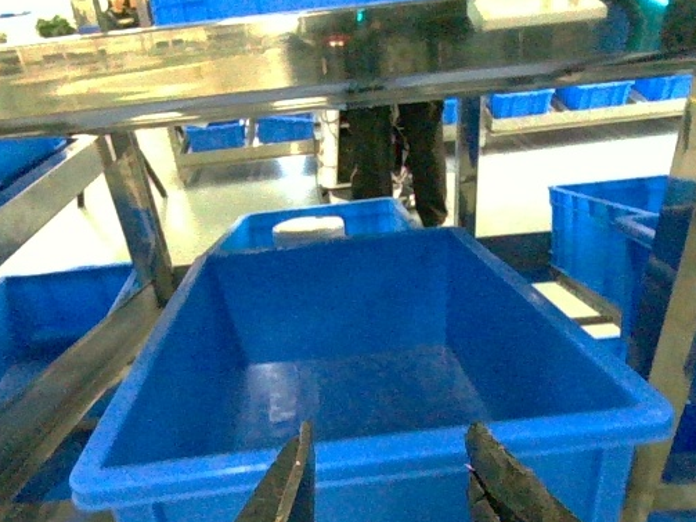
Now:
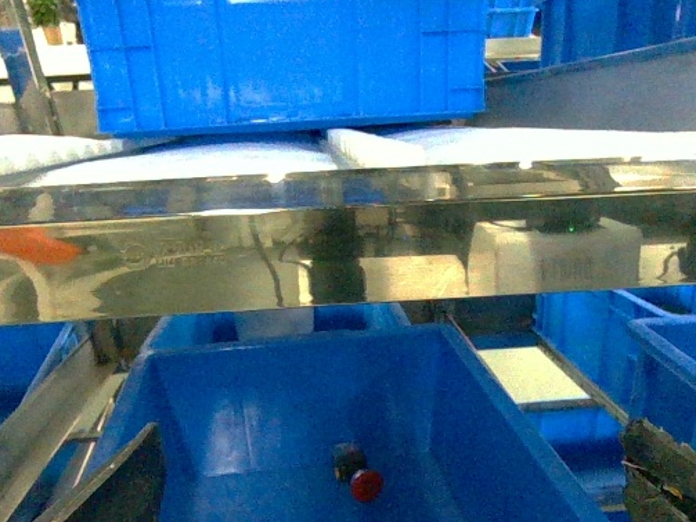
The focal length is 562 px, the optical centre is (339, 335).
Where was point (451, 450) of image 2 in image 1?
[462, 329]
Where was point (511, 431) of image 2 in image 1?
[500, 280]
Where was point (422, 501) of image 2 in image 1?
[438, 375]
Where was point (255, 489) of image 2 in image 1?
[297, 373]
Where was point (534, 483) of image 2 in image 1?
[516, 311]
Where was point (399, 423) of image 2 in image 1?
[418, 316]
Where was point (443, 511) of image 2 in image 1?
[456, 380]
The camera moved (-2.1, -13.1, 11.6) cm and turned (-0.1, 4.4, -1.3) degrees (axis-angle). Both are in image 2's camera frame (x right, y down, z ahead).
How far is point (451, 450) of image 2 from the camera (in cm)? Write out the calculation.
Same point in image 1: (462, 329)
Lens distortion: small
With the camera's turn undone = (462, 329) rotated by (0.1, -4.4, 1.3) degrees = (418, 330)
Parallax in y = 330 - 450 = -120 px
Pixels from centre = 330 - 335 = -5 px
Depth = (focal length · move down - pixels from centre · move ahead) / parallax = (562 · (-13.1) - (-5) · 11.6) / (-120) = (-7362.2 - (-58)) / (-120) = -7304.2 / (-120) = 60.9 cm
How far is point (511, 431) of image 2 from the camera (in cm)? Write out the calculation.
Same point in image 1: (500, 280)
Lens distortion: small
With the camera's turn undone = (500, 280) rotated by (0.1, -4.4, 1.3) degrees = (455, 283)
Parallax in y = 283 - 431 = -148 px
Pixels from centre = 283 - 335 = -52 px
Depth = (focal length · move down - pixels from centre · move ahead) / parallax = (562 · (-13.1) - (-52) · 11.6) / (-148) = (-7362.2 - (-603.2)) / (-148) = -6759 / (-148) = 45.7 cm
